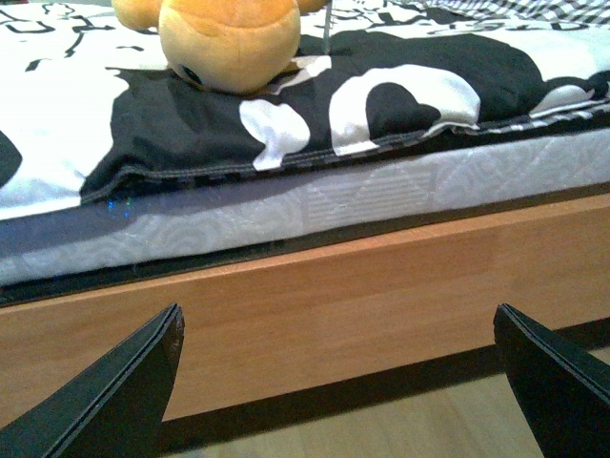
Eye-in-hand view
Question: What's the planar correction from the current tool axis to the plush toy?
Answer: left 5.8 centimetres, up 5.3 centimetres

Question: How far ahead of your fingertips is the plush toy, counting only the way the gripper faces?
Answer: 19.1 centimetres

